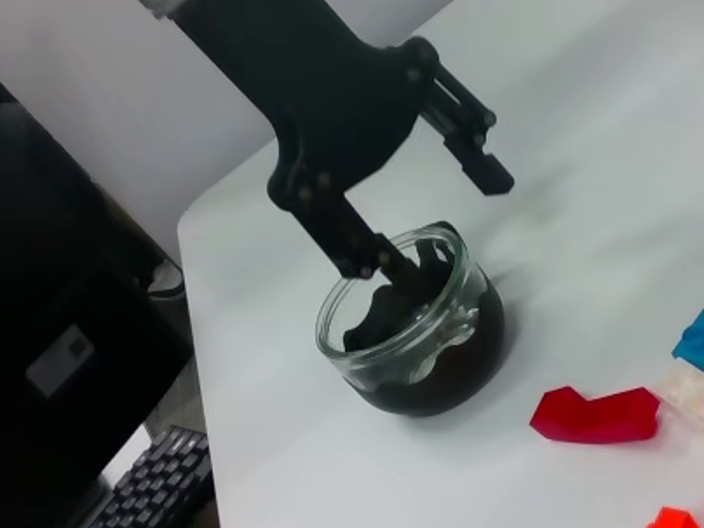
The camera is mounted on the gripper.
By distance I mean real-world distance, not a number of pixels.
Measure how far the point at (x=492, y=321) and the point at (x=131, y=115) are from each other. That's roughly 0.450 m.
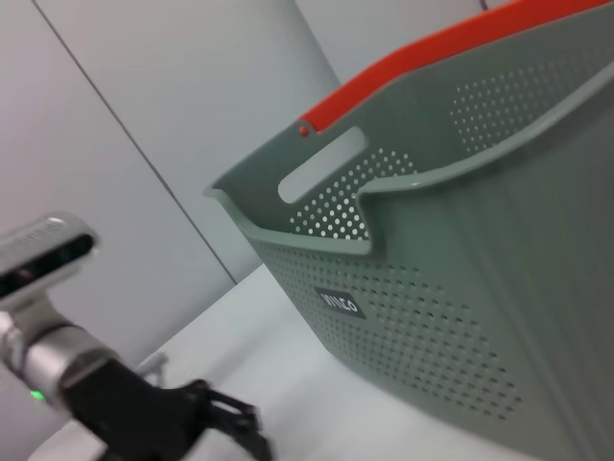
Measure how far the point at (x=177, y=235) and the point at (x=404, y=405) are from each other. That's roughly 0.529 m.
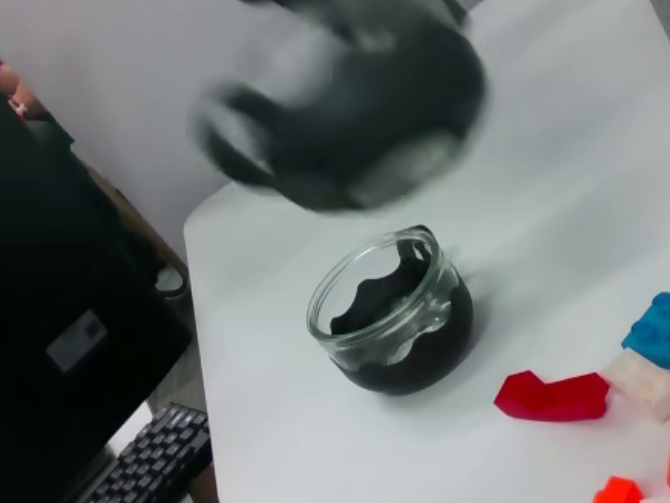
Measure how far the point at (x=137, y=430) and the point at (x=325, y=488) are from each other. That's roughly 0.570 m.
